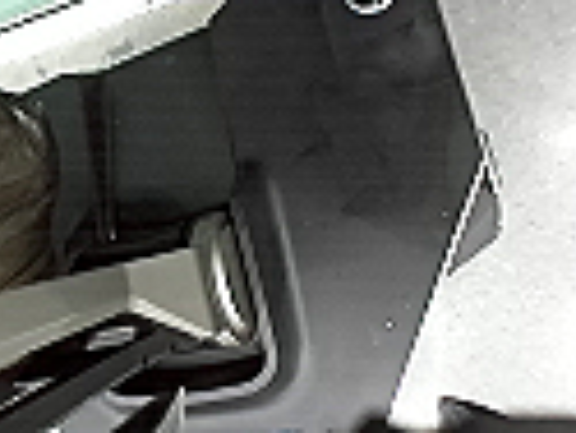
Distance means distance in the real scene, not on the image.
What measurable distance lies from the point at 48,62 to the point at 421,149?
2.552 ft

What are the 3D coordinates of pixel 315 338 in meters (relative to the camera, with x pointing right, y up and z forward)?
(0.025, -0.112, 0.386)

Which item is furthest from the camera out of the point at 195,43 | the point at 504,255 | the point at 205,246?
the point at 504,255

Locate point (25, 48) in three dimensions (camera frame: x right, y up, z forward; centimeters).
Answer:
(-54.0, 34.7, 81.7)

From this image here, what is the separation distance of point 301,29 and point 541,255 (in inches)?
19.40

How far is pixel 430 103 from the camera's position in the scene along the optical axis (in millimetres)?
386

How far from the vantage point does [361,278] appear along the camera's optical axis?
38.2 centimetres

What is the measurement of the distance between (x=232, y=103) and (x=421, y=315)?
0.277 metres

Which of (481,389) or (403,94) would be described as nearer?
(403,94)

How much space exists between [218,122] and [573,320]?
1.933ft

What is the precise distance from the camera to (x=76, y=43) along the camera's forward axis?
786mm

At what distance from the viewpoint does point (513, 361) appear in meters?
0.662

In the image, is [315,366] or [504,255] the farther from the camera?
[504,255]

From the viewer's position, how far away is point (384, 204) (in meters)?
0.386

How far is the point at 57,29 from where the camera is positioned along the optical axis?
793 millimetres

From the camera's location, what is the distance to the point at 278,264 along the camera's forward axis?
1.292ft

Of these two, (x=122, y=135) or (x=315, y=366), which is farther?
(x=122, y=135)

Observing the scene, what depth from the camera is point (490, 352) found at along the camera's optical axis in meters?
0.668

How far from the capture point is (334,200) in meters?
0.396

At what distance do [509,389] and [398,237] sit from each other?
448mm

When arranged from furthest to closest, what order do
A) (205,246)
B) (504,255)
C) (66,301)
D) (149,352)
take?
(504,255) → (205,246) → (149,352) → (66,301)

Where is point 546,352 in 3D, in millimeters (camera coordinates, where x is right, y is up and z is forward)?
(384, -204, 652)
